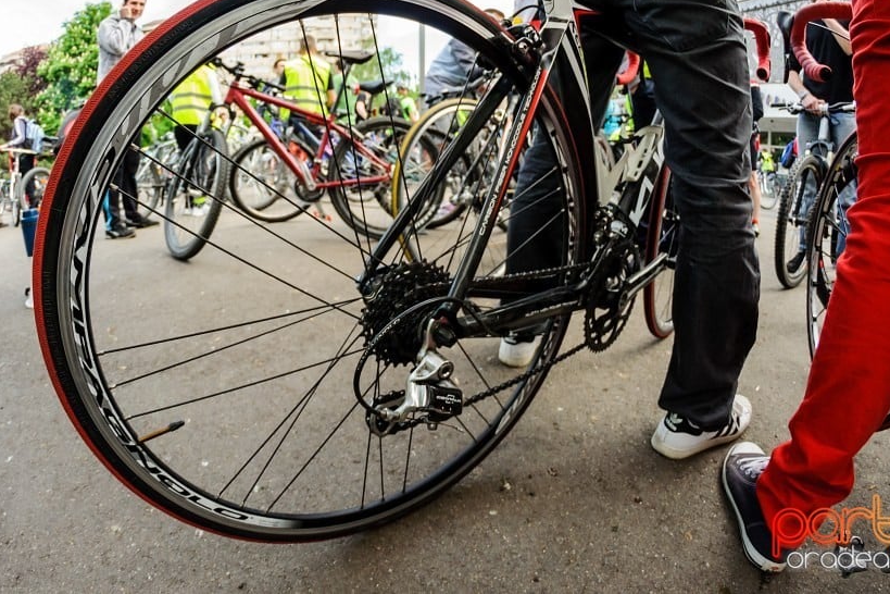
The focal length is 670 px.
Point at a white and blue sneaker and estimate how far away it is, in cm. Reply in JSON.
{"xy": [697, 437], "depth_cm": 139.5}
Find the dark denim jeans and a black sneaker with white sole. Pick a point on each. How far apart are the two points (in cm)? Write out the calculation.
Dark denim jeans: pixel (699, 141), depth ~ 127.4 cm
Black sneaker with white sole: pixel (749, 505), depth ~ 118.1 cm
Offset across the image ~ 65.8 cm
Depth offset = 127.4 - 118.1 = 9.3 cm
Straight-line distance = sqrt(offset across the image**2 + depth offset**2) = sqrt(65.8**2 + 9.3**2) = 66.5 cm
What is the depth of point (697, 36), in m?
1.231
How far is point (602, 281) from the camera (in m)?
1.426
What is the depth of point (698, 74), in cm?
124.4
